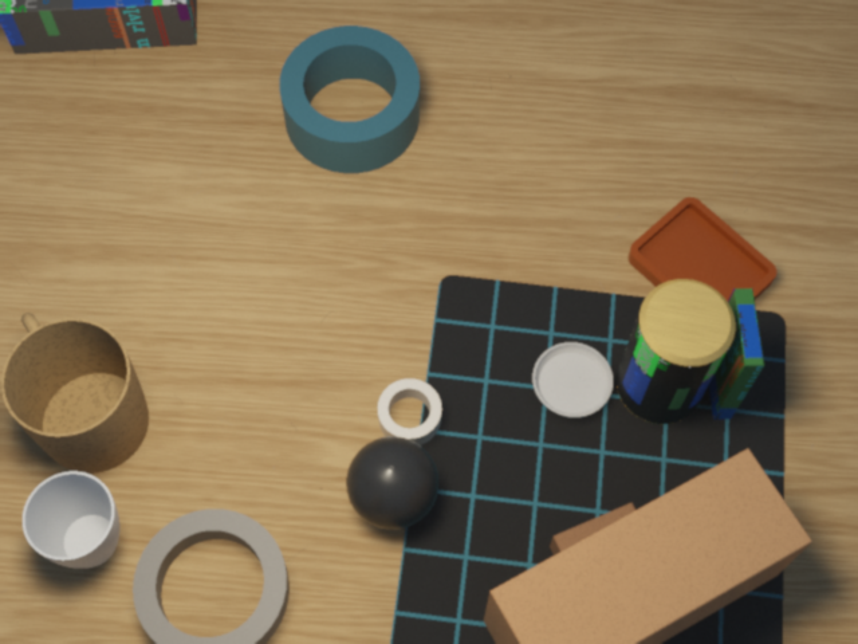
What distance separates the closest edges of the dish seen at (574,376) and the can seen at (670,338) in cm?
0.3 cm

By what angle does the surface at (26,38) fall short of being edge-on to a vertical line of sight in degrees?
0 deg

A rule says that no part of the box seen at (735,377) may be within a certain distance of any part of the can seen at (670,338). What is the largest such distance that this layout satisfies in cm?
0.6 cm

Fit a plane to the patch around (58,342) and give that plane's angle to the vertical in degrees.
1 deg

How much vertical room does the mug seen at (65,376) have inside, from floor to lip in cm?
8.9 cm

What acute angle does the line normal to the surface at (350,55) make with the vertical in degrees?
90 deg

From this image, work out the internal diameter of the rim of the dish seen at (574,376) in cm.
5.8 cm

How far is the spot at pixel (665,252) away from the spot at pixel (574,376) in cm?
13.2 cm

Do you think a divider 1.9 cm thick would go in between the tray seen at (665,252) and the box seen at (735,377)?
no

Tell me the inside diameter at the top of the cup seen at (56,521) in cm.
5.9 cm

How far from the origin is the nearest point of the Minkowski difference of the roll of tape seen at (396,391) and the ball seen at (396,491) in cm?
0.9 cm

